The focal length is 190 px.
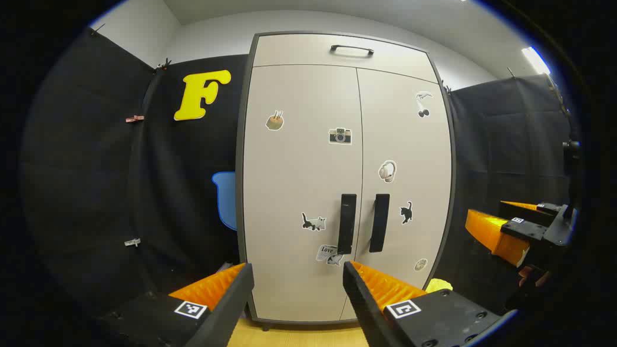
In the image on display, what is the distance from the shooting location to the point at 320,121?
1.268ft

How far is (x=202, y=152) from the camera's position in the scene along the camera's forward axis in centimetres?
73.6

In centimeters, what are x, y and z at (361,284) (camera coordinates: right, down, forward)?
(3.7, 8.5, 10.5)

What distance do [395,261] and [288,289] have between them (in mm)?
278

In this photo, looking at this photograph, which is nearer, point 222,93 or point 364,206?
point 364,206

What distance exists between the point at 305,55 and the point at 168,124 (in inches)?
27.92

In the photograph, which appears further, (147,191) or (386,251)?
(147,191)

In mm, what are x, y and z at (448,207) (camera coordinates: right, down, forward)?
(360, 96, 383)

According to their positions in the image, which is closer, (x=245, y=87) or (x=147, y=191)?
(x=245, y=87)

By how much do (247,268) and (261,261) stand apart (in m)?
0.294

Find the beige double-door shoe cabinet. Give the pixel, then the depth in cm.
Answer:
[299,185], 38.6 cm

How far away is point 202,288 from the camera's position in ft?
0.288

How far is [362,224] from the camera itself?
1.280 feet

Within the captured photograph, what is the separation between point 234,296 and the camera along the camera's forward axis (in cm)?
9.2

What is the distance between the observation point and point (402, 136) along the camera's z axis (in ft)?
1.269

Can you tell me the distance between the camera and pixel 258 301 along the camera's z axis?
1.282 ft

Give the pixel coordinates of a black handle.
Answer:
[351, 49]

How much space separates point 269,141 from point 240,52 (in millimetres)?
806

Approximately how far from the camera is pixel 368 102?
0.388m
